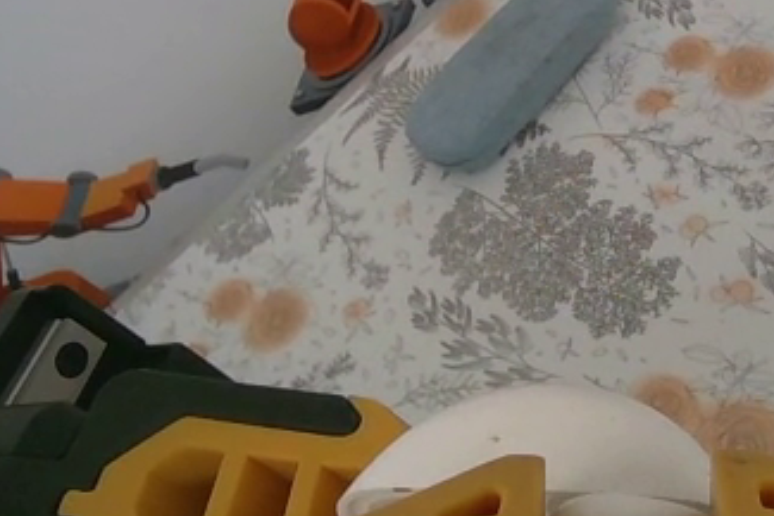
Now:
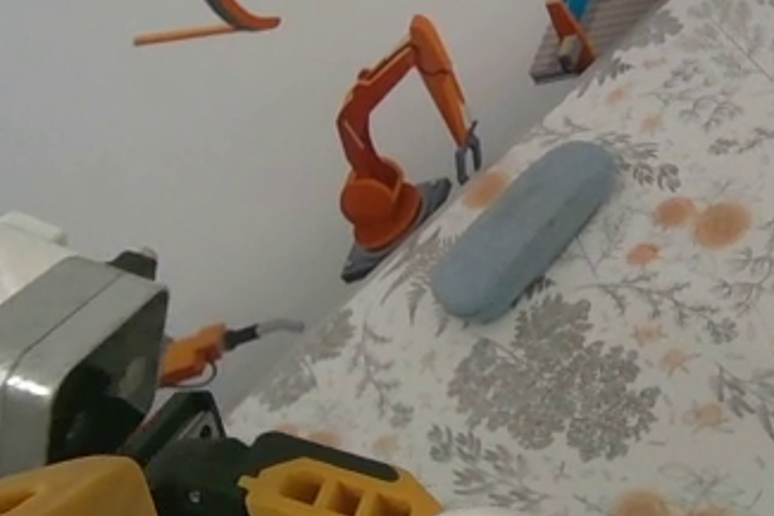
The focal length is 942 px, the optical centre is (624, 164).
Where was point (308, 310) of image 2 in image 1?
[253, 145]
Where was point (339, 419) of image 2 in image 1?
[301, 276]
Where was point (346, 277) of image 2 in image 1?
[296, 108]
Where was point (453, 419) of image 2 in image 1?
[437, 283]
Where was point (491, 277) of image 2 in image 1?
[479, 121]
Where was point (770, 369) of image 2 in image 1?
out of view
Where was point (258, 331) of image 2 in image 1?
[196, 168]
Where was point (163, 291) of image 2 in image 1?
moved
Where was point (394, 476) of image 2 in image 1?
moved
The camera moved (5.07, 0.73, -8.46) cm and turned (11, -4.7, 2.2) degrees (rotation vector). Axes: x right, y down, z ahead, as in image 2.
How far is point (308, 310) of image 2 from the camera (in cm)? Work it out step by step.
Match in image 1: (253, 145)
Lens distortion: small
Corrected for the turn = (253, 145) rotated by (-11, 4.7, -2.2) degrees = (338, 338)
Parallax in x = 338 - 308 = 30 px
Pixels from centre = 338 - 624 = -286 px
Depth = (focal length × move right - pixels from centre × move ahead) / parallax = (942 × 5.07 - (-286) × (-8.46)) / 30 = (4775.94 - 2419.56) / 30 = 2356.38 / 30 = 78.5 cm
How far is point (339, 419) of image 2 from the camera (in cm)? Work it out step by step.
Match in image 1: (301, 276)
Lens distortion: small
Corrected for the turn = (301, 276) rotated by (-11, 4.7, -2.2) degrees = (382, 472)
Parallax in y = 472 - 419 = 53 px
Pixels from centre = 472 - 164 = 308 px
Depth = (focal length × move down - pixels from centre × move ahead) / parallax = (942 × 0.73 - 308 × (-8.46)) / 53 = (687.66 - (-2605.68)) / 53 = 3293.34 / 53 = 62.1 cm
